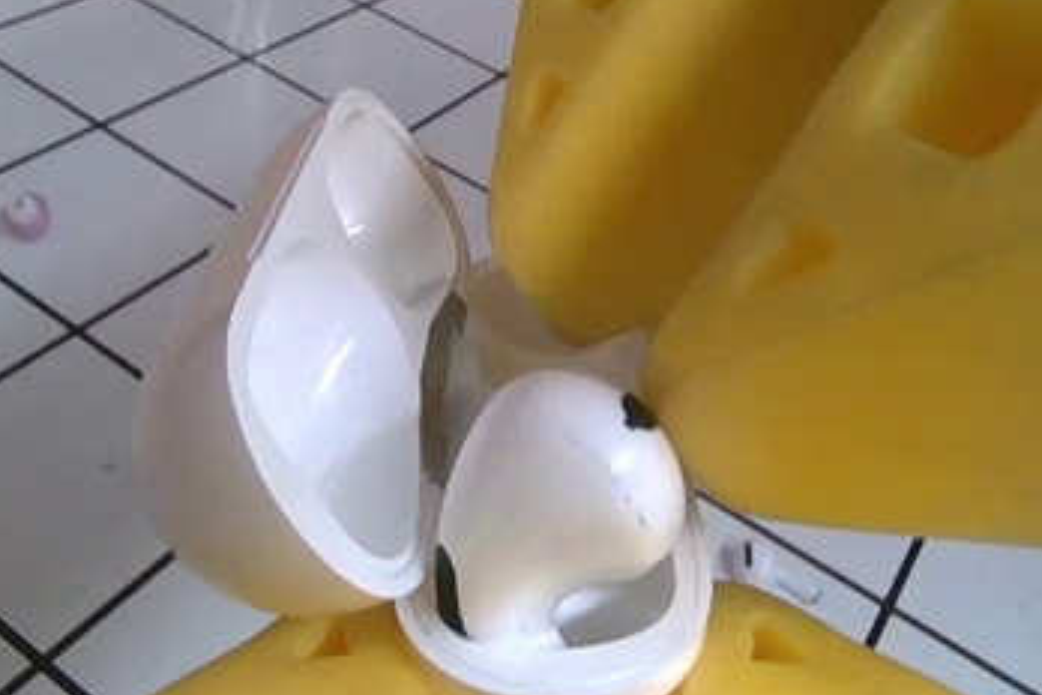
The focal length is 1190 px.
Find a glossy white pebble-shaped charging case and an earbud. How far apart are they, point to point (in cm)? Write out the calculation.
Glossy white pebble-shaped charging case: at (279, 420), depth ≈ 7.5 cm
Earbud: at (564, 501), depth ≈ 7.5 cm
Offset in the image plane ≈ 1.9 cm
Depth offset = 7.5 - 7.5 = 0.0 cm
Distance = sqrt(offset in the image plane^2 + depth offset^2) = sqrt(1.9^2 + 0.0^2) = 1.9 cm
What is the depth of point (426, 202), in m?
0.115
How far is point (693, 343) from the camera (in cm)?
7.5
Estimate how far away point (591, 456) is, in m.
0.075
